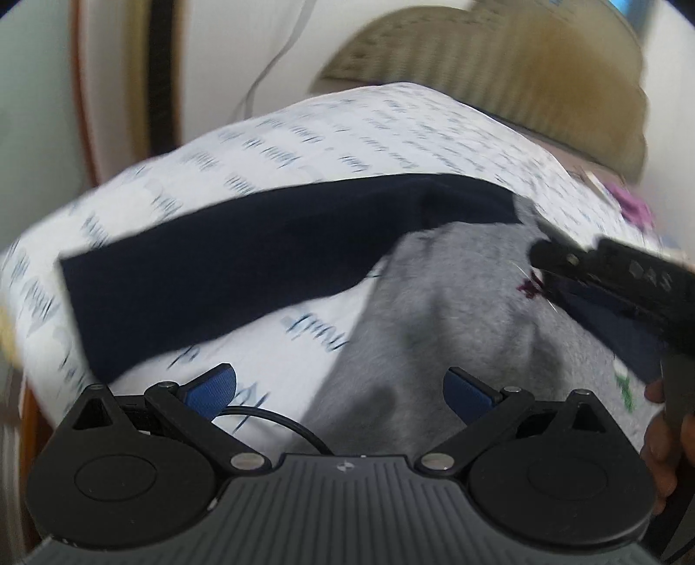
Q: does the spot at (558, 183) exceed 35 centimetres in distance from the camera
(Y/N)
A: Y
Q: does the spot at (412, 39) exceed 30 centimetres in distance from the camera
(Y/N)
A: Y
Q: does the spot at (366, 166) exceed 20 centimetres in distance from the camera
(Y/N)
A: Y
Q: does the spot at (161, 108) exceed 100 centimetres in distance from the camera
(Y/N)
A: N
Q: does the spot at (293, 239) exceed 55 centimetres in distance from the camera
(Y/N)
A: N
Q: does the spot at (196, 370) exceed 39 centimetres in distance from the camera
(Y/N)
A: N
